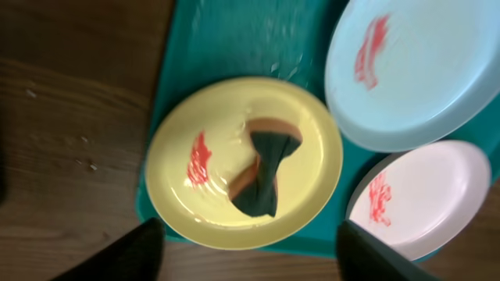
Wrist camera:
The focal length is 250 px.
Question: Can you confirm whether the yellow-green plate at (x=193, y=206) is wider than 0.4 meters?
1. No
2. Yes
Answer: 1

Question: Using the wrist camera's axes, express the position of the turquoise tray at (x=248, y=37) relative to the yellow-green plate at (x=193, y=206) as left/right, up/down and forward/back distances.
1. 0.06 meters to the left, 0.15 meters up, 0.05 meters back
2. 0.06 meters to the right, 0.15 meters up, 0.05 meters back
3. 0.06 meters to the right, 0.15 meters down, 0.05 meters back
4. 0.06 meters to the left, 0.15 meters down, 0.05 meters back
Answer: 2

